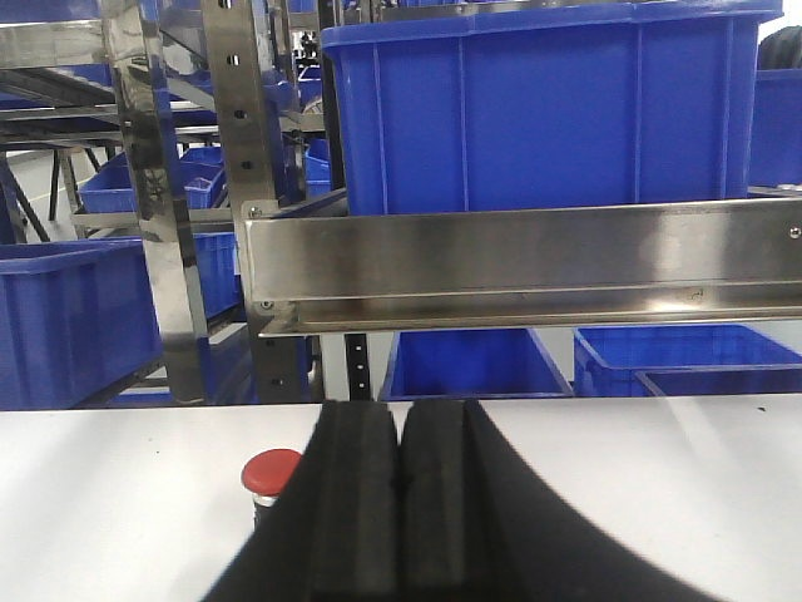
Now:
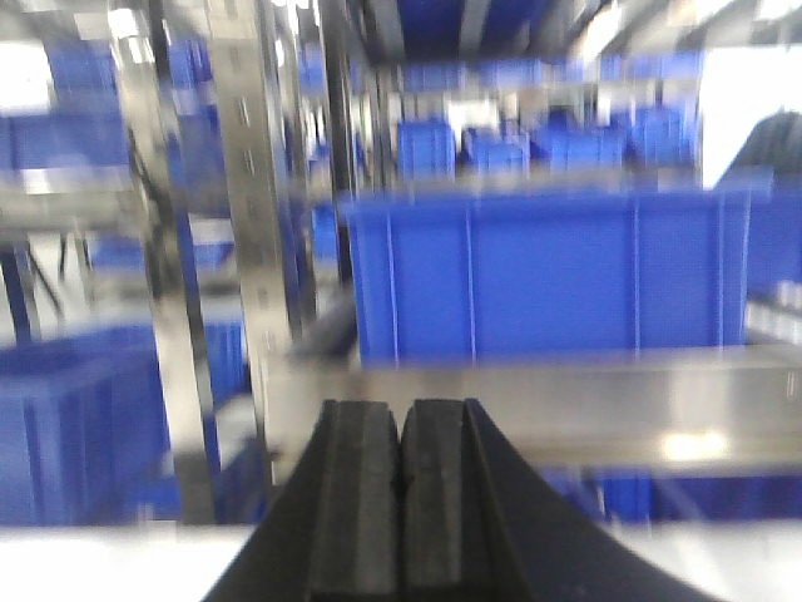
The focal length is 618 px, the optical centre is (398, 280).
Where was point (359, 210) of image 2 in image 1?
[343, 39]
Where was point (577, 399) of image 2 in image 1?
[573, 241]
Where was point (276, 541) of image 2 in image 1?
on the gripper
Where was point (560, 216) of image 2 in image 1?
[560, 39]
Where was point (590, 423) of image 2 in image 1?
[587, 267]
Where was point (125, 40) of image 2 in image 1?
out of view
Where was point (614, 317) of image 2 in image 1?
[615, 154]
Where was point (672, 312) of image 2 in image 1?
[677, 148]
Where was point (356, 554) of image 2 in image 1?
on the gripper
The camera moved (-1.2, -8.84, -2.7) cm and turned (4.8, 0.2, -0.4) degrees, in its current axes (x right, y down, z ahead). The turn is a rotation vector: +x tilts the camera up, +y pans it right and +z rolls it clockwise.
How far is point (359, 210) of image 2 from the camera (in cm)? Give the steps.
Same point in image 1: (343, 39)
Lens distortion: small
Corrected for the turn = (343, 39) rotated by (-4.8, -0.2, 0.4) degrees = (344, 96)
Parallax in y = 96 - 210 = -114 px
Pixels from centre = 96 - 280 = -184 px
Depth = (focal length · move down - pixels from centre · move ahead) / parallax = (618 · (-8.84) - (-184) · (-2.7)) / (-114) = (-5463.12 - 496.8) / (-114) = -5959.92 / (-114) = 52.3 cm
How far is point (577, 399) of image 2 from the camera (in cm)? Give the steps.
Same point in image 1: (573, 241)
Lens distortion: small
Corrected for the turn = (573, 241) rotated by (-4.8, -0.2, 0.4) degrees = (570, 294)
Parallax in y = 294 - 399 = -105 px
Pixels from centre = 294 - 280 = 14 px
Depth = (focal length · move down - pixels from centre · move ahead) / parallax = (618 · (-8.84) - 14 · (-2.7)) / (-105) = (-5463.12 - (-37.8)) / (-105) = -5425.32 / (-105) = 51.7 cm
